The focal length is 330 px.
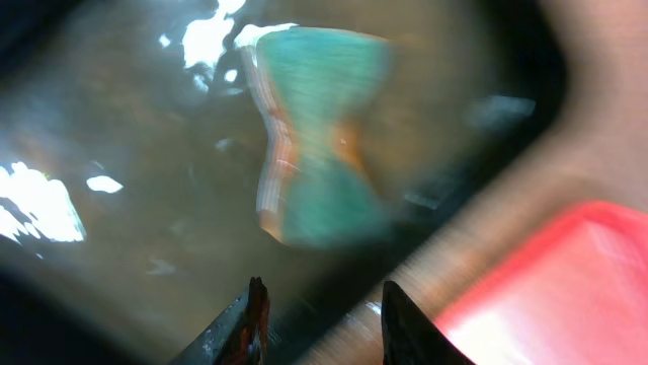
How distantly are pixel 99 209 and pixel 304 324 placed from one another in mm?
125

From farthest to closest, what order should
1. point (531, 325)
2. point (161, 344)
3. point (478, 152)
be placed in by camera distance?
1. point (531, 325)
2. point (478, 152)
3. point (161, 344)

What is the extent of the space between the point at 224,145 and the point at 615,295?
0.987ft

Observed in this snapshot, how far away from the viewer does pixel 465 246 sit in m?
0.210

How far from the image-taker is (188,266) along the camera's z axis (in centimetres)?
17.0

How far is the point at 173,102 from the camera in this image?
15.2 centimetres

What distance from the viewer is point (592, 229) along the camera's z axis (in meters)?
0.227

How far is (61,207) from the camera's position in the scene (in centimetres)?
15.1

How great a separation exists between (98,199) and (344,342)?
15.9cm

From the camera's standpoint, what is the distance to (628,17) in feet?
0.659

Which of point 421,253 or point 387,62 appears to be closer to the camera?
point 387,62

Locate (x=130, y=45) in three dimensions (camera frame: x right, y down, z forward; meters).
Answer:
(-0.086, -0.061, 0.143)

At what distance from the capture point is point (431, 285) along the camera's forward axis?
210 mm

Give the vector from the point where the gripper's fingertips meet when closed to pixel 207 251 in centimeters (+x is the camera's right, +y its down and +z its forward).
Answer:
(-6.0, 0.2, 7.5)

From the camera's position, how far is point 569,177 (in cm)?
21.7

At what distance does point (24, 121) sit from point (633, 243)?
14.31 inches

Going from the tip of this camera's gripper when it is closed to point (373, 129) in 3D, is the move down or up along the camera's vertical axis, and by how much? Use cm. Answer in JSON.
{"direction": "up", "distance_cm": 6.3}

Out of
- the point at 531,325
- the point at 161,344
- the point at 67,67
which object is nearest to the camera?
the point at 67,67

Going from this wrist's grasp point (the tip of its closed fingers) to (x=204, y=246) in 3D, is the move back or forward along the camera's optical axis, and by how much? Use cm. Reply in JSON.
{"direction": "forward", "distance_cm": 7.4}

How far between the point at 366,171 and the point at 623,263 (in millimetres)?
215

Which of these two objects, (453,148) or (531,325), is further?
(531,325)

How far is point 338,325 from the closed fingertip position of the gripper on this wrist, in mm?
118

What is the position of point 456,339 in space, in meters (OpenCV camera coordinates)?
(0.090, 0.106, 0.223)

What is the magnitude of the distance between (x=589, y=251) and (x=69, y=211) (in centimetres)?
32.0

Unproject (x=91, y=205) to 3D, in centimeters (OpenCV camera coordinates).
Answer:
(-11.0, 1.0, 15.4)

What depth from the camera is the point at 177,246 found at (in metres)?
0.166

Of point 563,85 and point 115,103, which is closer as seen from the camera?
point 115,103
